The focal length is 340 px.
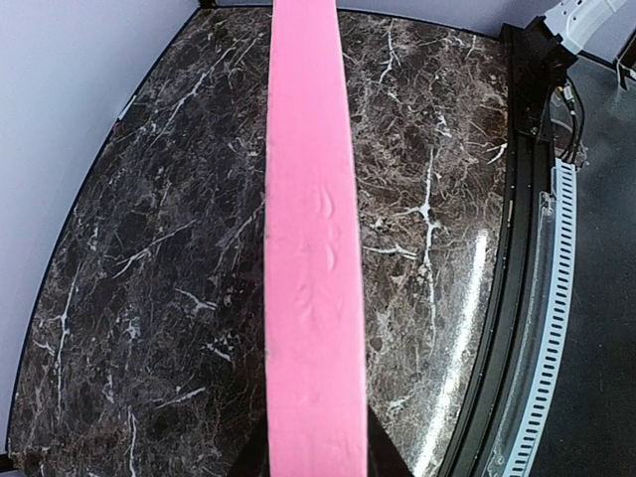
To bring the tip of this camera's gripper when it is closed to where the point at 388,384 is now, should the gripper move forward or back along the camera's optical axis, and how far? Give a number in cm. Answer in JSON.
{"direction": "forward", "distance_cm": 28.7}

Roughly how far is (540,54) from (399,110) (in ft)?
0.793

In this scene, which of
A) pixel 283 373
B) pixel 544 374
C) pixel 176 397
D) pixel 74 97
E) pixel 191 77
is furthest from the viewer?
pixel 191 77

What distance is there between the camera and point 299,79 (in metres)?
0.080

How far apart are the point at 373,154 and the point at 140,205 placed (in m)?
0.377

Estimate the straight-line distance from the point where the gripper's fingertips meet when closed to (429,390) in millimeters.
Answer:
337

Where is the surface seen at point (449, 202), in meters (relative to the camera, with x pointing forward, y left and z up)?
(0.440, -0.193, 0.052)

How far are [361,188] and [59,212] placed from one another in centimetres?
54.7

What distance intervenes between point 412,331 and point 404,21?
57.9 centimetres

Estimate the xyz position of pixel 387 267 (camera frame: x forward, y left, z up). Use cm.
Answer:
(42.5, -9.9, -3.5)

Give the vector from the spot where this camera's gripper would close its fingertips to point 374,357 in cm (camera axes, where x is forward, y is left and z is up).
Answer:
(30.0, -7.6, -8.8)

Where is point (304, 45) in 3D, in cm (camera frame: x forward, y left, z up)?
(8.3, 0.1, 5.3)

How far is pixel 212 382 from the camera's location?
408 mm

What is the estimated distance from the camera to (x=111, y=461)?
1.258 feet

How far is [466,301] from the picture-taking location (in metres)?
0.396

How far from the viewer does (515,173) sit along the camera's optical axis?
43.7 cm

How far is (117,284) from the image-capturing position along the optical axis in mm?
472

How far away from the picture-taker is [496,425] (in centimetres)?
33.6

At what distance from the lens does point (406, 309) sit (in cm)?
40.4

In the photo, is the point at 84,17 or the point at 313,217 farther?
the point at 84,17

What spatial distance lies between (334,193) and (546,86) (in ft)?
1.755

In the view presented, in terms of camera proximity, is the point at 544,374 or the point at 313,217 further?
the point at 544,374

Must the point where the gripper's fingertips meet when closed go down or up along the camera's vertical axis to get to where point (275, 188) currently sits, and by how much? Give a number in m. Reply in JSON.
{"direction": "up", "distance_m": 0.065}

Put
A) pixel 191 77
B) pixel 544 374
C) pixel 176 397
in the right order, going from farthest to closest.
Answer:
pixel 191 77 → pixel 176 397 → pixel 544 374

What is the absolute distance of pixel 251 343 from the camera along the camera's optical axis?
0.418 meters

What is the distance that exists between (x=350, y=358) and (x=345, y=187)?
35 millimetres
